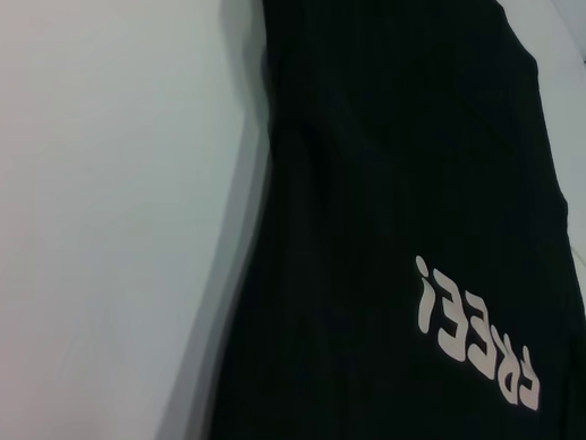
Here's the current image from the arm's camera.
The depth at pixel (401,426) is 0.33 meters.
When pixel (519,217) and pixel (422,267) are compared by camera distance, the farther is pixel (519,217).
Pixel (455,307) has a depth from the camera of 0.42 meters.
Seen from the camera, pixel (48,186) lies at a depth of 0.20 meters.
